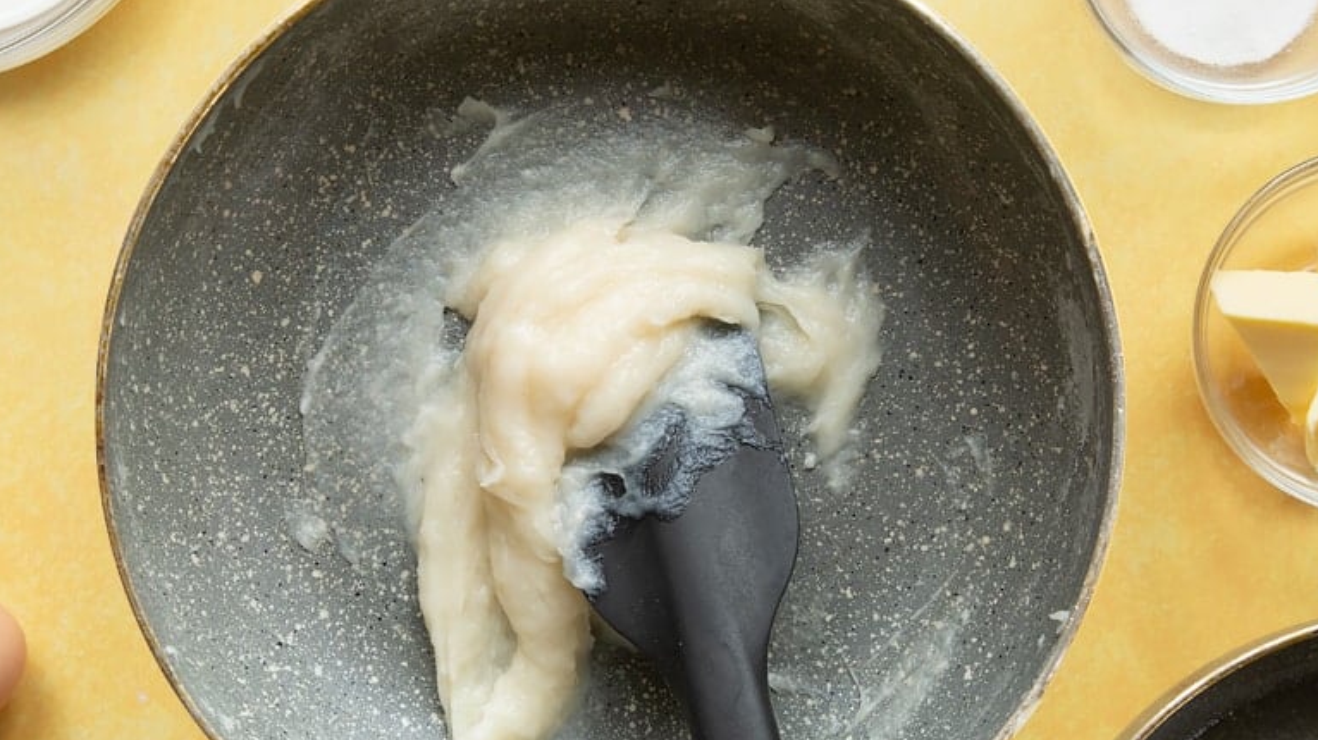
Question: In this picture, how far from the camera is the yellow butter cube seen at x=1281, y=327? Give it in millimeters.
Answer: 572 millimeters

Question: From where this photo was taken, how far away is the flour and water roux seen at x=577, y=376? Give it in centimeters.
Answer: 55.1 centimeters

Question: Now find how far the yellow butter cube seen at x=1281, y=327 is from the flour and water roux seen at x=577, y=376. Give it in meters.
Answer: 0.171 meters

